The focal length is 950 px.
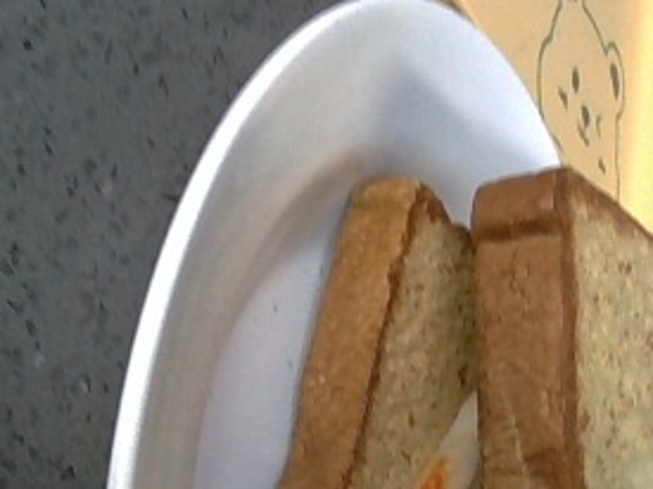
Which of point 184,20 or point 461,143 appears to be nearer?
point 184,20

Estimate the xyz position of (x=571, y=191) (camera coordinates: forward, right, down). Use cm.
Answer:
(17.7, 4.4, -1.0)

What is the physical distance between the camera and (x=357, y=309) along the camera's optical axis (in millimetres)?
191

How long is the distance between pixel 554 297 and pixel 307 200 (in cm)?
4.9

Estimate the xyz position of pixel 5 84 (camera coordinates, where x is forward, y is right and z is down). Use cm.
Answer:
(14.1, -4.8, -2.4)

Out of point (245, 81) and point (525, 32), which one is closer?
point (245, 81)

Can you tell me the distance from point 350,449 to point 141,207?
61mm

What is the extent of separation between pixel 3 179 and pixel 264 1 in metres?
0.08

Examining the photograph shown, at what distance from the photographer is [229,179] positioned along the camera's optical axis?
0.14 meters

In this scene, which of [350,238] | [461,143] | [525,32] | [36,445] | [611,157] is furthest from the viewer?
[611,157]

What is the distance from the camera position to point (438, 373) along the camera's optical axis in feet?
0.66

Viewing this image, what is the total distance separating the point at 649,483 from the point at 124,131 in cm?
11.8

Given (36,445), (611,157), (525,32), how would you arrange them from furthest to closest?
(611,157), (525,32), (36,445)

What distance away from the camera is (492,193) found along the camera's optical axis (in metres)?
0.18

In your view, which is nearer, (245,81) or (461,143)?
(245,81)

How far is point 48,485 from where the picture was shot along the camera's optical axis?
0.14m

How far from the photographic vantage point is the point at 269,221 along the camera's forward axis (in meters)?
0.16

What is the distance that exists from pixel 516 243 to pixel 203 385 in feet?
0.23

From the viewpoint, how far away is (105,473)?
0.15 meters

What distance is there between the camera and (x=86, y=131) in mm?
154

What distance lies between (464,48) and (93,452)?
116 mm

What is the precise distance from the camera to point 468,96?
0.707ft

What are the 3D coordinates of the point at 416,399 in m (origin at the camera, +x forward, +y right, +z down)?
(0.196, 0.018, 0.032)
